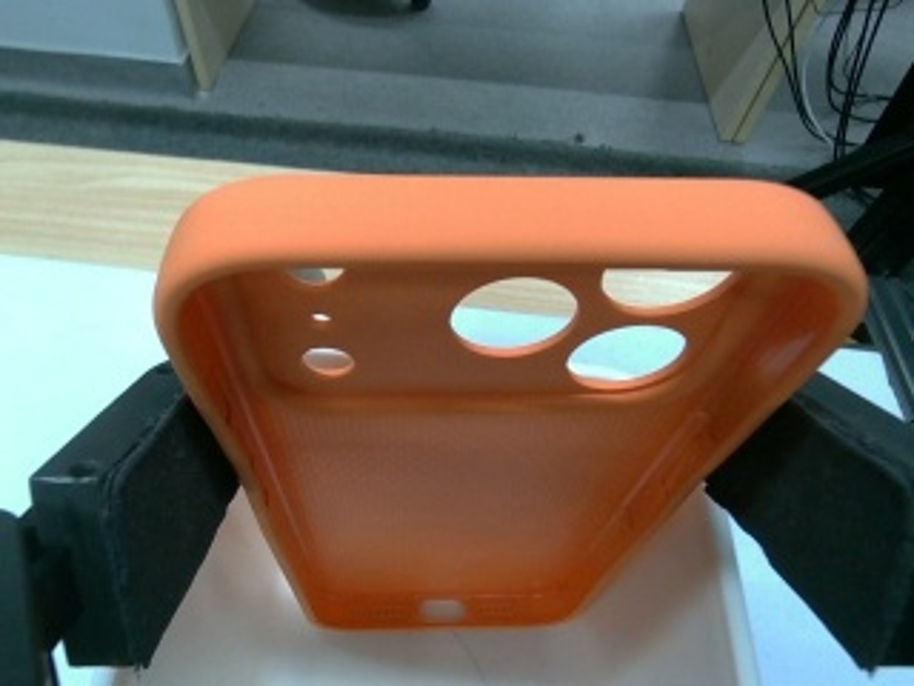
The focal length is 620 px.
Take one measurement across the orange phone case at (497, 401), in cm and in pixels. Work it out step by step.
Real size ≈ 6.8 cm
Opposite edges: (195, 401), (781, 401)
Size in the image = 781 - 195 = 586 px
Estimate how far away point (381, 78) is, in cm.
142.7
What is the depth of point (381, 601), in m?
0.168
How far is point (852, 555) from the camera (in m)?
0.070
